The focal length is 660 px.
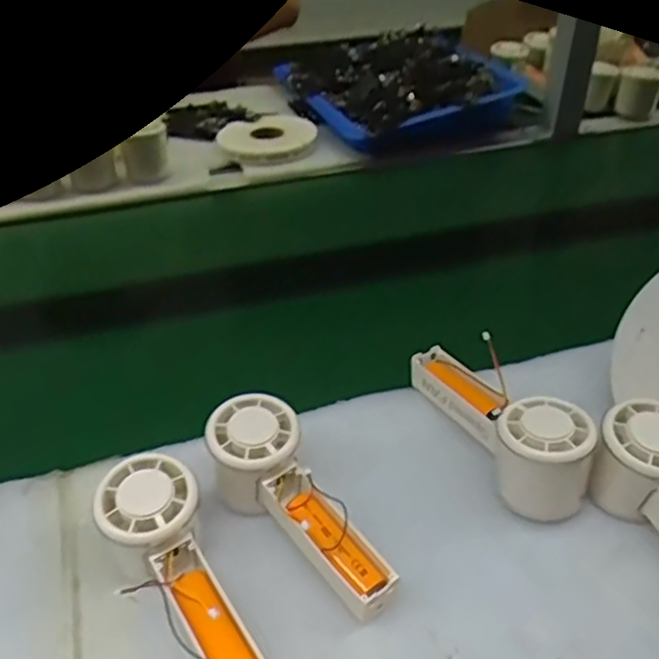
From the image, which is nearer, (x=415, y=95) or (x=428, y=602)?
(x=428, y=602)

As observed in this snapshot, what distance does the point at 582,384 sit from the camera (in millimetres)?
503

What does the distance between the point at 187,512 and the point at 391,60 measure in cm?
75.2

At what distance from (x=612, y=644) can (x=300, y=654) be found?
0.559 ft

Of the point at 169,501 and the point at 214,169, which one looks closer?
the point at 169,501

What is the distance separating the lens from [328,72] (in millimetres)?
938

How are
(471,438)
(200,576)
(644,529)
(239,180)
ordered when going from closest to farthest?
(200,576), (644,529), (471,438), (239,180)

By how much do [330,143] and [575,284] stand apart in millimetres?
453

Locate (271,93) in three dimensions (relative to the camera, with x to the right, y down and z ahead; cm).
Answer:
(-8.9, -36.2, 101.6)

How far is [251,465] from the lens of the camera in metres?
0.399

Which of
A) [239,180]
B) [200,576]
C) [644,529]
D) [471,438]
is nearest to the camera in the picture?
[200,576]

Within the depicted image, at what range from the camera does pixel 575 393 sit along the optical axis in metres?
0.509

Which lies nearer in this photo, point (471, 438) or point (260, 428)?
point (260, 428)

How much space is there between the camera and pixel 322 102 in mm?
904

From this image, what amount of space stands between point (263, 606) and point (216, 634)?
0.046 m

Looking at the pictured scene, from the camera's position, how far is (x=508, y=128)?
0.922m

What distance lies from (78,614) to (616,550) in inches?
12.53

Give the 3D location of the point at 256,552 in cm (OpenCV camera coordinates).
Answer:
(-4.5, 13.8, 40.9)

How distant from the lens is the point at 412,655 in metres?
0.360

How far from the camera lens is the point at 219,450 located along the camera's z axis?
0.399m

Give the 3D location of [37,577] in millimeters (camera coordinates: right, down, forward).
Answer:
(-178, 151, 404)

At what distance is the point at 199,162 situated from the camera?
32.88 inches

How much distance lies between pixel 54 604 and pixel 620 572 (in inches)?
13.07
